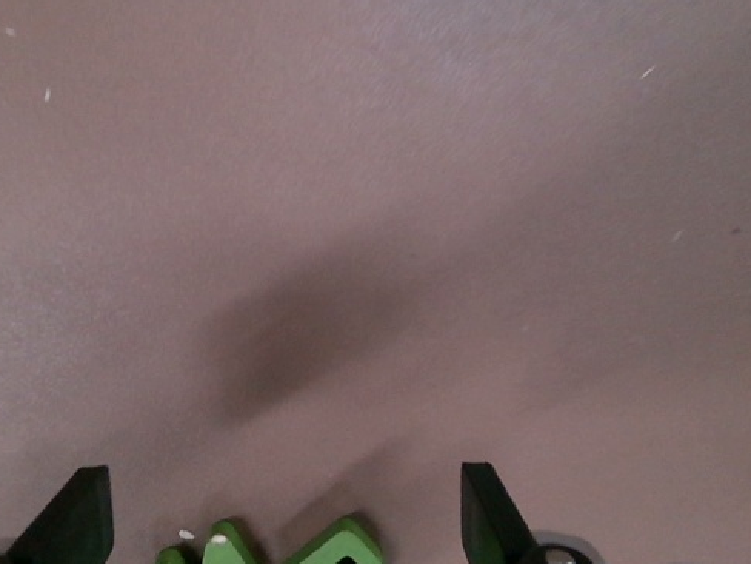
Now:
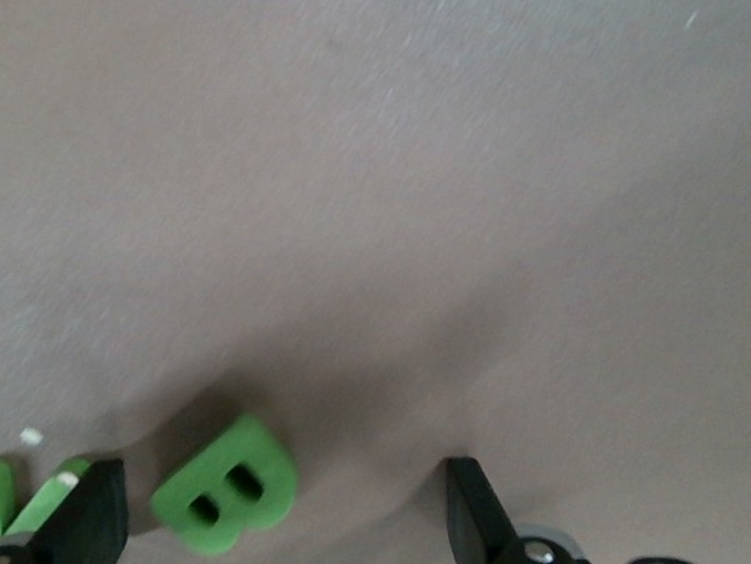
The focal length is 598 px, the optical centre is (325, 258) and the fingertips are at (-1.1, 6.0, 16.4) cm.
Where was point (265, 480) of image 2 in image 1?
out of view
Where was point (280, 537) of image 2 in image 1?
out of view
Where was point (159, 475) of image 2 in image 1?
out of view
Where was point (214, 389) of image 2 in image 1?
[323, 500]
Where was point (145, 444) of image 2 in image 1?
[272, 540]
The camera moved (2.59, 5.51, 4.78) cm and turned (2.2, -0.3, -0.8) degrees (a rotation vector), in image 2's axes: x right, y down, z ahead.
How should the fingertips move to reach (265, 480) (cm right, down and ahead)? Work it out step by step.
Same point in image 1: out of view, so can't triangulate
Depth by eye ≈ 13.9 cm
Right of the camera = (x - centre x) × depth / focal length = (265 - 325) × 13.9 / 598 = -1.4 cm
Down from the camera = (y - centre y) × depth / focal length = (480 - 258) × 13.9 / 598 = 5.2 cm
Offset = (right, down, depth) - fingertips = (-1.4, 5.2, 13.9) - (-1.1, 6.0, 16.4) = (-0.3, -0.8, -2.5) cm
Between the fingers? maybe
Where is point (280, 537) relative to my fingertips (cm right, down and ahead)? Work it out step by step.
Same point in image 1: out of view, so can't triangulate
Depth by eye ≈ 14.9 cm
Right of the camera = (x - centre x) × depth / focal length = (280 - 325) × 14.9 / 598 = -1.1 cm
Down from the camera = (y - centre y) × depth / focal length = (537 - 258) × 14.9 / 598 = 7.0 cm
Offset = (right, down, depth) - fingertips = (-1.1, 7.0, 14.9) - (-1.1, 6.0, 16.4) = (0.0, 1.0, -1.5) cm
Between the fingers? yes
